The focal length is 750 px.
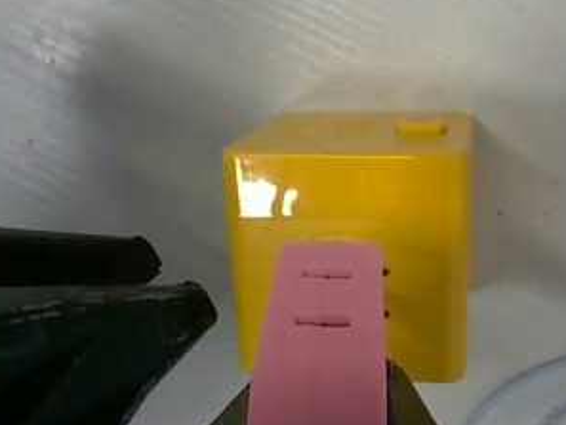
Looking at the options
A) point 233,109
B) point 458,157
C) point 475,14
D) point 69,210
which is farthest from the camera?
point 69,210

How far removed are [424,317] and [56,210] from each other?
14.0 cm

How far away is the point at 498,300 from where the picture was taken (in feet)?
0.763

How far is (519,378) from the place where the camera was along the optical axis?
23.8cm

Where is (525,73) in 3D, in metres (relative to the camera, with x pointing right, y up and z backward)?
(0.069, 0.040, -0.212)

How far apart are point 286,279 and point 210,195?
0.454 ft

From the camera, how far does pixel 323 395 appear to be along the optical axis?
8.9 cm

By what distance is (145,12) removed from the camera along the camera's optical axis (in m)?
0.235

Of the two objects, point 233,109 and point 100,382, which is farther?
point 233,109

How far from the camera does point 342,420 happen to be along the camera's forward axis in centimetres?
8.6

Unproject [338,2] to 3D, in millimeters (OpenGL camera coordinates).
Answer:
(16, 59, -220)

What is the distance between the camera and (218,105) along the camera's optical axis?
23.7 centimetres

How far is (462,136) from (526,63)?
42 mm

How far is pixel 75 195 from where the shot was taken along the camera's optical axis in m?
0.258

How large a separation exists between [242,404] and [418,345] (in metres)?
0.077

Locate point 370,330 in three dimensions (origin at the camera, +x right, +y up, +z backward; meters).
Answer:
(0.012, -0.016, -0.099)

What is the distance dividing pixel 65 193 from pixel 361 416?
192 mm

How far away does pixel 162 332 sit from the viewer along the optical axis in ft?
0.639

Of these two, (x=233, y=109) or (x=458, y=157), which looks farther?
(x=233, y=109)

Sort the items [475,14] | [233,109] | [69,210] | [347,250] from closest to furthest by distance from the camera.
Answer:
[347,250]
[475,14]
[233,109]
[69,210]

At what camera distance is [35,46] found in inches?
9.70

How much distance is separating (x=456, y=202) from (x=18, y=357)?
0.103 m
